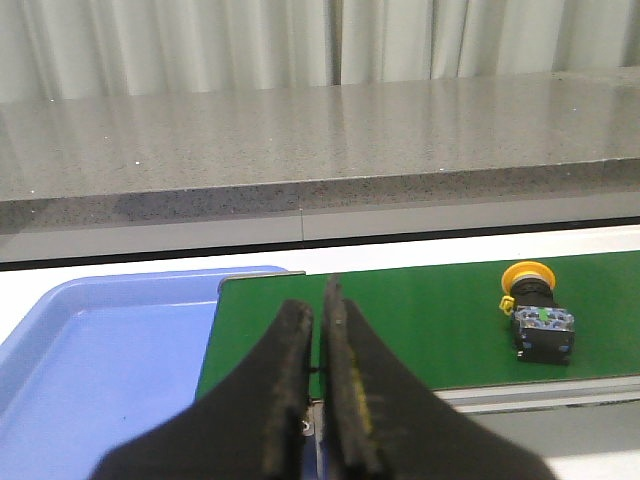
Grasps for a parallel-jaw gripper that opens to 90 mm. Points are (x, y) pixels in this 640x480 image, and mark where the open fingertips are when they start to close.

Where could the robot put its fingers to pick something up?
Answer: [[485, 317], [575, 323]]

